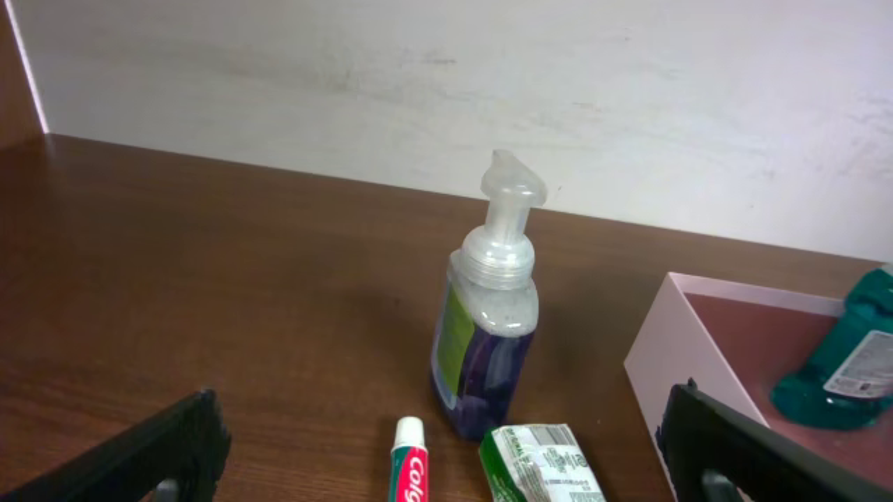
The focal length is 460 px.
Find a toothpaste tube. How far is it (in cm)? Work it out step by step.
Pixel: (408, 452)
Edge pixels: (391, 459), (427, 459)
Size in pixels = 427 − 391 = 36 px
Actual size ≈ 2.0 cm
Distance = focal length × actual size / size in pixels = 460 × 2.0 / 36 = 25.6 cm
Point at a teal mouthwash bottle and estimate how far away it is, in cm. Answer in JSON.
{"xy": [835, 395], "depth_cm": 32.2}
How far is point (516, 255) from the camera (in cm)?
24.5
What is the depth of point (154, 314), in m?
0.347
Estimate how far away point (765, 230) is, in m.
0.634
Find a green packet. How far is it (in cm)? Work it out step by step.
Pixel: (537, 469)
Edge pixels: (483, 462), (586, 462)
Size in pixels = 586 − 483 = 103 px
Actual size ≈ 5.7 cm
Distance = focal length × actual size / size in pixels = 460 × 5.7 / 103 = 25.5 cm
